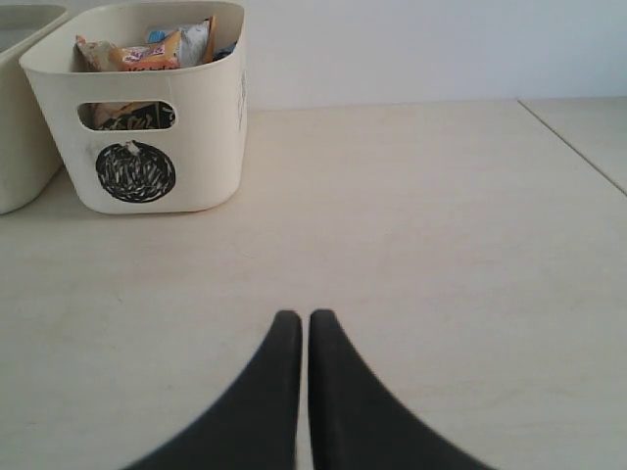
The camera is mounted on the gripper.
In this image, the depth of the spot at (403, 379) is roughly 12.2 in.
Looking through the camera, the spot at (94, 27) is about 21.1 in away.
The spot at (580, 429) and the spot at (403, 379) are 4.1 in apart.
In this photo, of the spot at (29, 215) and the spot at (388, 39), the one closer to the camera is the spot at (29, 215).
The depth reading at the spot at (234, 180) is 18.9 in.
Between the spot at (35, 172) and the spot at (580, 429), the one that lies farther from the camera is the spot at (35, 172).
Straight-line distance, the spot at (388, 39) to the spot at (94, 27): 13.7 in.
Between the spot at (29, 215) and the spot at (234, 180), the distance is 7.7 in.
